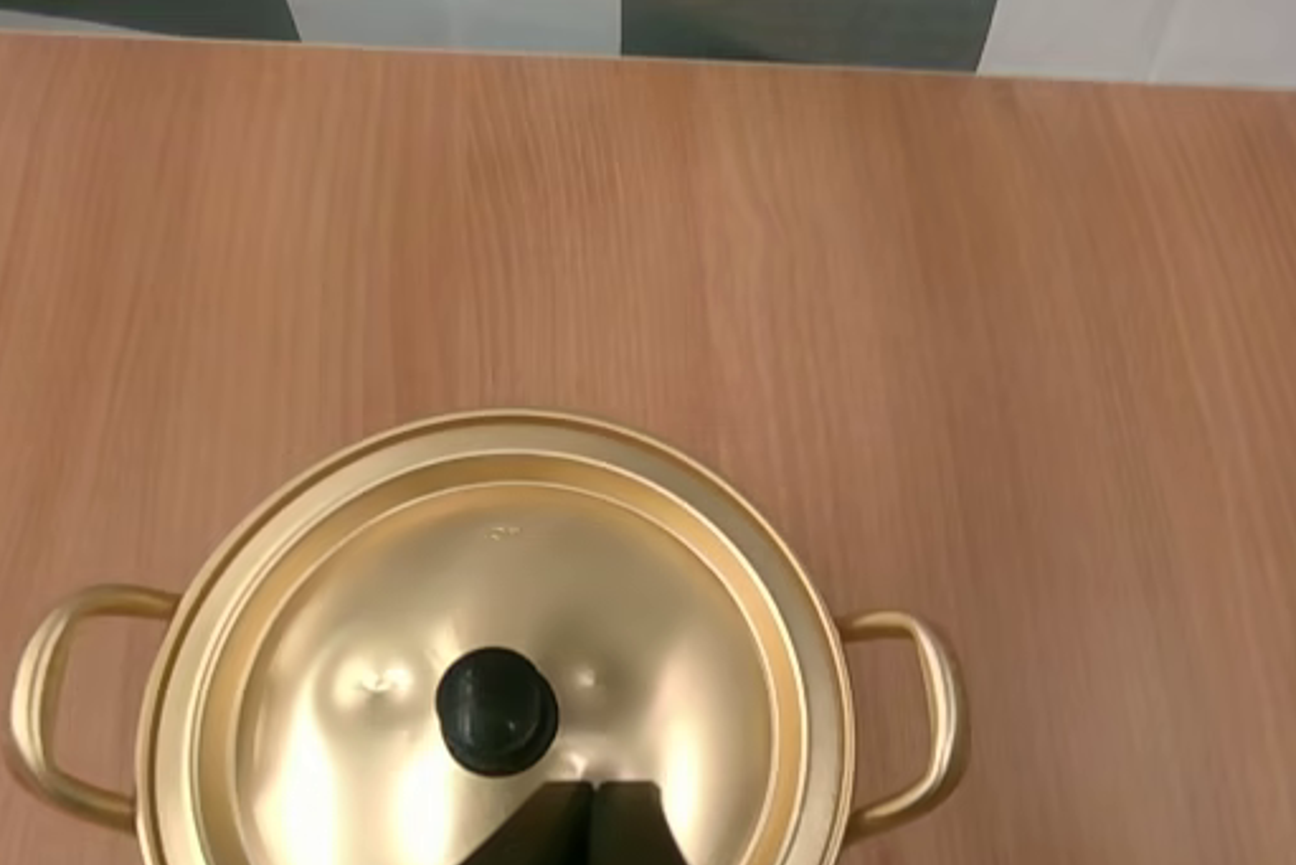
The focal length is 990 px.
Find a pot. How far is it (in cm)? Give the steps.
Location: (178, 764)
Edges: (11, 734), (952, 664)
Apparent span = √((952 - 11)² + (734 - 664)²) = 944 px
Real span ≈ 20.7 cm
Distance = focal length × real span / apparent span = 990 × 20.7 / 944 = 21.7 cm
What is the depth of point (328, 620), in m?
0.255
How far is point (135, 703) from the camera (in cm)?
30.0
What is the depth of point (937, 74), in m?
0.426
